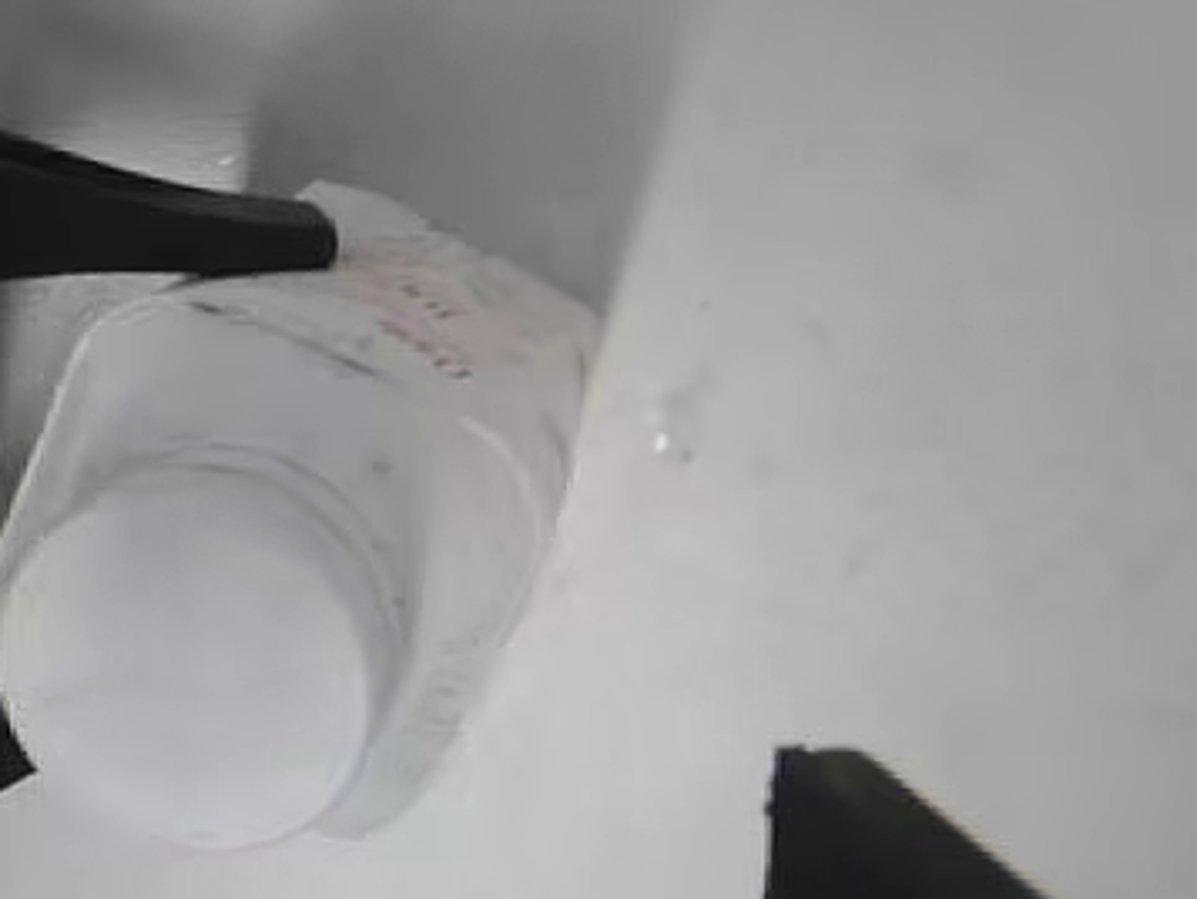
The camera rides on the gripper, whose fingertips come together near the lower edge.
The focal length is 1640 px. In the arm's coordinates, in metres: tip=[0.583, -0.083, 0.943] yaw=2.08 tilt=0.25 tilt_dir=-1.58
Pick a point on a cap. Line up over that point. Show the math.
Cap: at (192, 645)
Going straight down, the gripper lands at: (472, 597)
Offset right in the image ≈ -0.024 m
Offset up in the image ≈ 0.002 m
Image right, in the arm's axes = (cos(yaw), sin(yaw)) = (cos(2.08), sin(2.08)) = (-0.487, 0.873)
Image up, in the arm's axes = (-sin(yaw), cos(yaw)) = (-0.873, -0.487)
Move = offset right · image right + offset up · image up = -0.024 · (-0.487, 0.873) + 0.002 · (-0.873, -0.487) = (0.010, -0.022) m
New position = tip + move = (0.583, -0.083) + (0.010, -0.022) = (0.593, -0.105) m
Length of the move = √(0.010² + (-0.022)²) = 0.024 m
Lined up already (within 0.02 m)? 0.024 ≥ 0.02, so no
